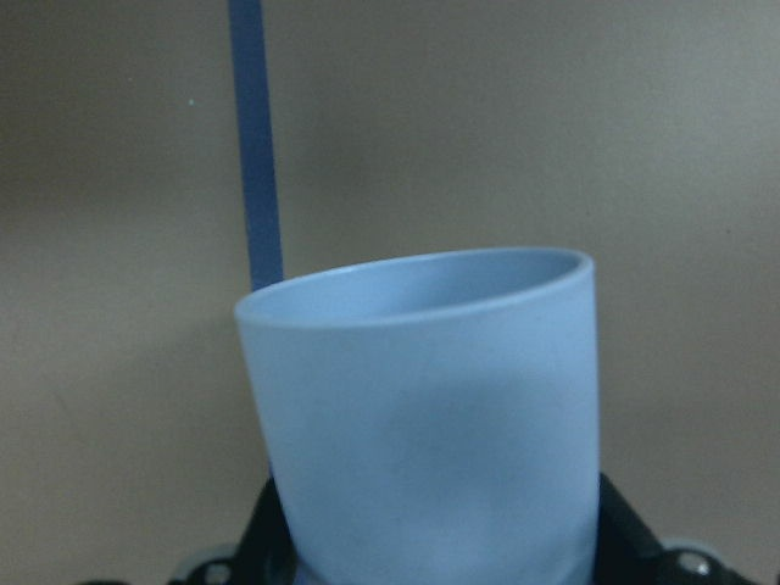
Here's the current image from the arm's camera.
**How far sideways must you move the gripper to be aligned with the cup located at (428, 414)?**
The arm's lateral step to align the jaws with the cup located at (428, 414) is 0.4 cm left.

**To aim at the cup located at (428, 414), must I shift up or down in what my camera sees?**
Going by the hand-eye camera, the hand must shift toward the cup located at (428, 414) up.

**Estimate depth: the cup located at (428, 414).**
As far as I can tell, the cup located at (428, 414) is 11.5 cm from the camera.

